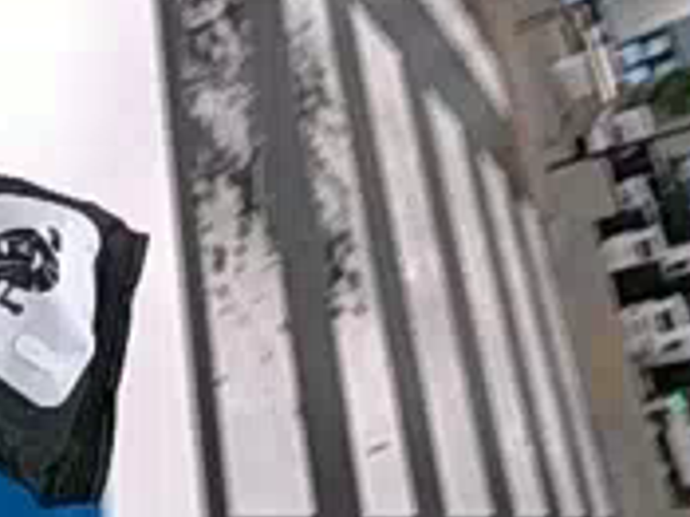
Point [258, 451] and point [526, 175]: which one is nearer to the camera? point [258, 451]
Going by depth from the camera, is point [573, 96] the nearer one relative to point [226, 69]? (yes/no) No
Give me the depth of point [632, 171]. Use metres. 8.00
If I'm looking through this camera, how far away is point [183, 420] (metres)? 0.48
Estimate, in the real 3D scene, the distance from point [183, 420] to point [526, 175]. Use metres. 6.73
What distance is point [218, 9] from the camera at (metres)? 2.60
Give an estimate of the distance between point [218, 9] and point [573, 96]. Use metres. 5.88
